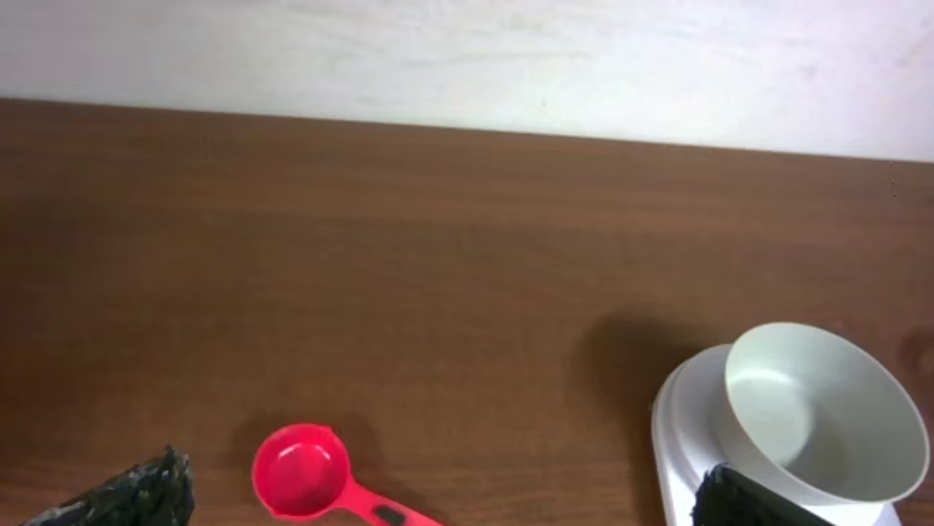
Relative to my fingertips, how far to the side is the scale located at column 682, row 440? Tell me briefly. Best guess: 6.0 inches right.
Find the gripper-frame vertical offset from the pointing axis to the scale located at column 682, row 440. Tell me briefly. Move 6.6 inches down.
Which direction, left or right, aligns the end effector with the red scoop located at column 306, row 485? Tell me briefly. Left, no doubt.
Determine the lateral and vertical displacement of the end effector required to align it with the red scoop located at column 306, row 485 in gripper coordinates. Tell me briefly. Go 3.7 inches left and 7.4 inches down.
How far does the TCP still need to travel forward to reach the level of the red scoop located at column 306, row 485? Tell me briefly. 7.5 inches or so.
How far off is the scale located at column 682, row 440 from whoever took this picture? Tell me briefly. Around 14.1 inches.
